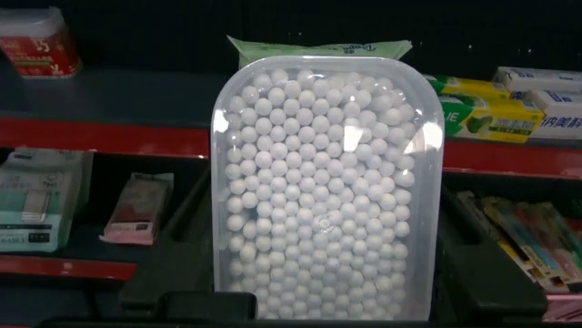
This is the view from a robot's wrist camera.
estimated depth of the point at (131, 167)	0.820 m
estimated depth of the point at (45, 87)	0.431 m
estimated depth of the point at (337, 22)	0.560 m
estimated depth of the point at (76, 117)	0.368 m
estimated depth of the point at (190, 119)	0.369 m
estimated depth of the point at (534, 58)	0.576 m
